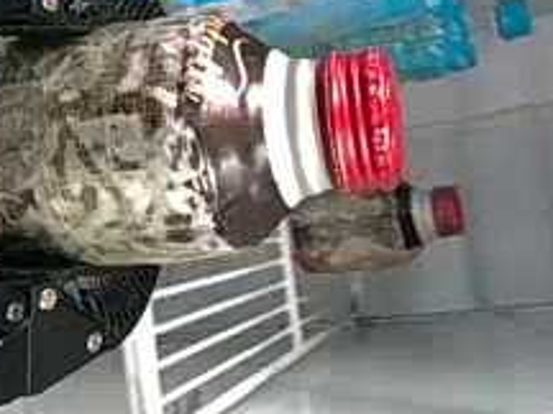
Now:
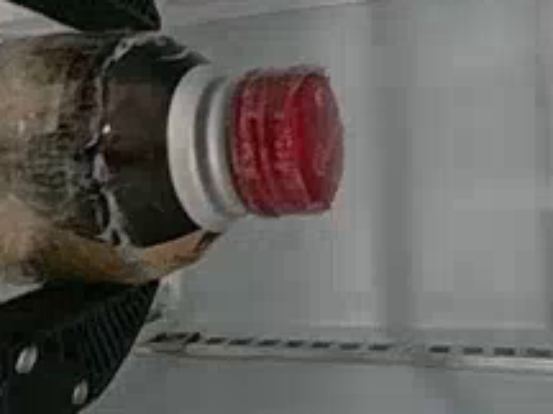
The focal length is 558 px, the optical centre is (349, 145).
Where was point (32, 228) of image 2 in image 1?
[362, 247]
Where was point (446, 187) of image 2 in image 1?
[499, 228]
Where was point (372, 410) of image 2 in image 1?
[478, 328]
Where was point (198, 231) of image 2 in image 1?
[417, 244]
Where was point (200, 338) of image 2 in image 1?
[378, 317]
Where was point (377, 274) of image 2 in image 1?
[466, 278]
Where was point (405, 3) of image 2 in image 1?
[468, 134]
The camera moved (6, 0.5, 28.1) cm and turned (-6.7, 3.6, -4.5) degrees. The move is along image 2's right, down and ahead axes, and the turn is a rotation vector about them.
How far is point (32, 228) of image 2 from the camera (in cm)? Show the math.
Match in image 1: (362, 247)
Lens distortion: small
Corrected for the turn = (362, 247) rotated by (6.7, -3.6, 4.5) degrees = (322, 180)
Disparity in x = 322 - 32 = 290 px
Pixels from centre = 322 - 349 = -27 px
Depth = (focal length * move right - pixels from centre * move ahead) / disparity = (558 * 6 - (-27) * 28.1) / 290 = (3348 - (-758.7)) / 290 = 4106.7 / 290 = 14.2 cm
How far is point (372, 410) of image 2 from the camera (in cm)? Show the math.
Match in image 1: (478, 328)
Lens distortion: small
Corrected for the turn = (478, 328) rotated by (6.7, -3.6, 4.5) degrees = (427, 264)
Disparity in y = 264 - 410 = -146 px
Pixels from centre = 264 - 145 = 119 px
Depth = (focal length * move down - pixels from centre * move ahead) / disparity = (558 * 0.5 - 119 * 28.1) / (-146) = (279 - 3343.9) / (-146) = -3064.9 / (-146) = 21.0 cm
